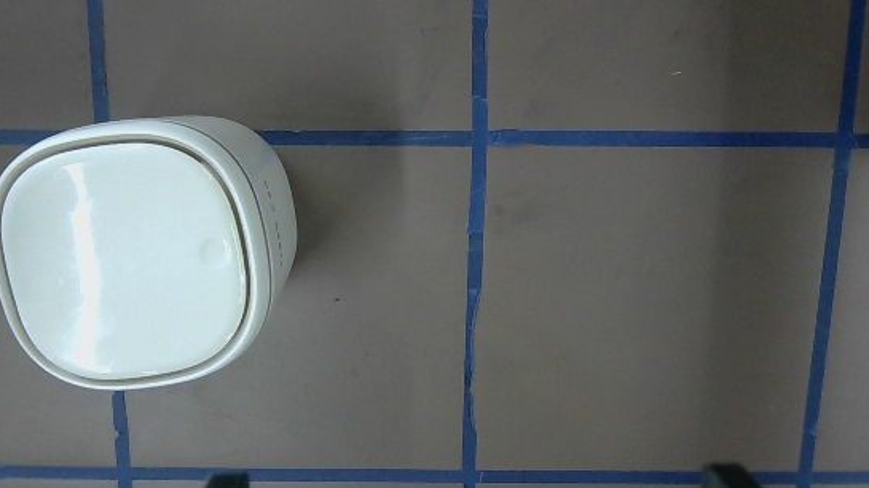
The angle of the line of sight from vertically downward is 13°.
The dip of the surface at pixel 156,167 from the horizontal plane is 3°.
